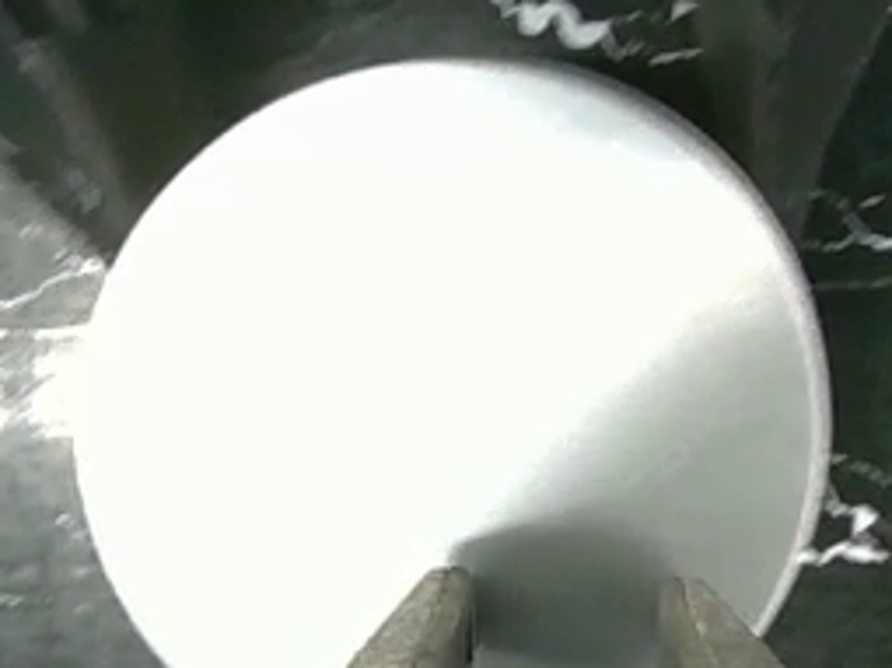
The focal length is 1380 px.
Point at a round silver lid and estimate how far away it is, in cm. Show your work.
Pixel: (473, 316)
Opposite edges: (93, 326), (818, 495)
Span in pixels = √((818 - 93)² + (495 - 326)²) = 744 px
Physical span ≈ 8.1 cm
Distance = focal length × physical span / span in pixels = 1380 × 8.1 / 744 = 15.0 cm
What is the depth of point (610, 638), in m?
0.152
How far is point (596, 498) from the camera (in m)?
0.150
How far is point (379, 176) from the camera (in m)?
0.147
